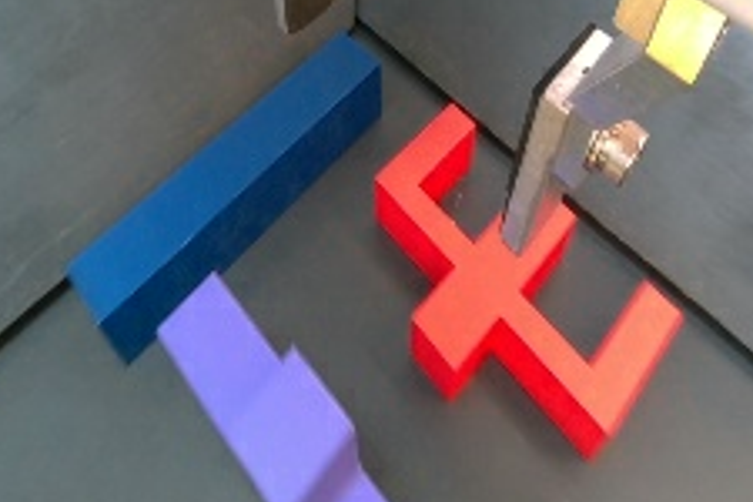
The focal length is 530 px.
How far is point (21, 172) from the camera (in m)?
0.288
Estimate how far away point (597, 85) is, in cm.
10.6
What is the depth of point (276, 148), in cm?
30.7
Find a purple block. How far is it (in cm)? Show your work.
Location: (292, 440)
Edge pixels: (265, 501), (354, 443)
Span in the image = √((354 − 265)² + (501 − 443)²) = 106 px
Physical span ≈ 3.1 cm
Distance = focal length × physical span ÷ span in the image = 530 × 3.1 ÷ 106 = 15.5 cm
